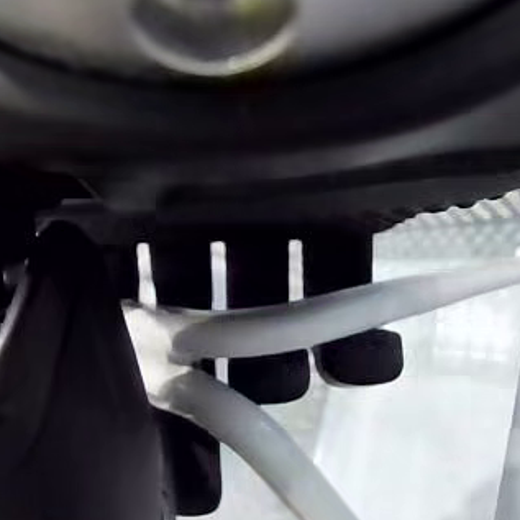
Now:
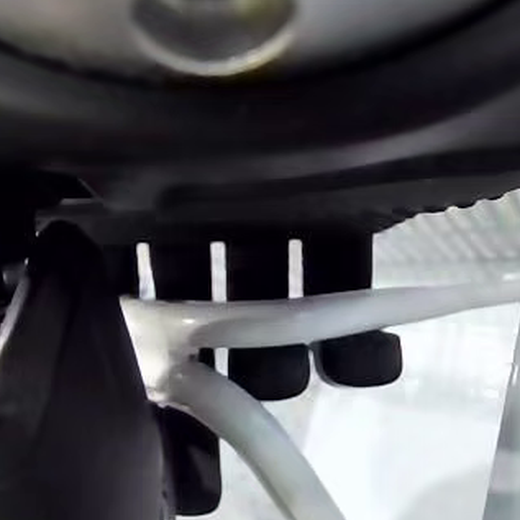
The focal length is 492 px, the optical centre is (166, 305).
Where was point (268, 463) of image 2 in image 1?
moved
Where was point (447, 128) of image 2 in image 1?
on the gripper
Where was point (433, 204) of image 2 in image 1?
on the gripper
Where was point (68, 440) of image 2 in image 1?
on the gripper
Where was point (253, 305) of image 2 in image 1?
moved
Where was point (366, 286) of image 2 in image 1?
on the gripper
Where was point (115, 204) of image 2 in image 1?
on the gripper
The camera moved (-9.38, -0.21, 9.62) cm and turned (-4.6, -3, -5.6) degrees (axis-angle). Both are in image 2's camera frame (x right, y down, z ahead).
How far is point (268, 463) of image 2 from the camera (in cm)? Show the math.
Match in image 1: it moved, so can't triangulate
Depth: about 10.2 cm
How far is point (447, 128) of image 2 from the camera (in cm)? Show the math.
Match in image 1: it moves with the camera, so can't triangulate
Depth: about 5.5 cm
